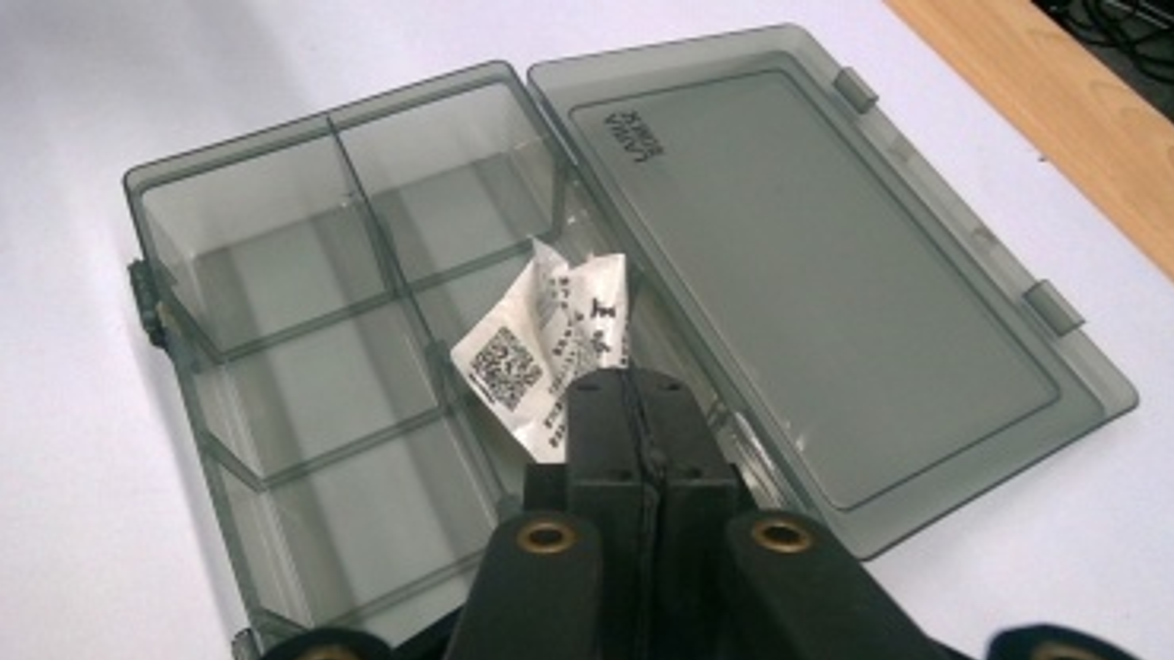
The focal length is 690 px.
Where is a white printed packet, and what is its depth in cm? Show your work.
Location: (547, 334)
Edge pixels: (498, 415), (620, 257)
Size in pixels = √((620 − 498)² + (415 − 257)²) = 200 px
Physical size ≈ 5.9 cm
Depth = focal length × physical size / size in pixels = 690 × 5.9 / 200 = 20.4 cm
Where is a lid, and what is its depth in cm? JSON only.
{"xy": [912, 372], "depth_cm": 23.9}
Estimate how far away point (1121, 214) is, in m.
0.30
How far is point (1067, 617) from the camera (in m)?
0.21
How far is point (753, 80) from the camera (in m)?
0.30
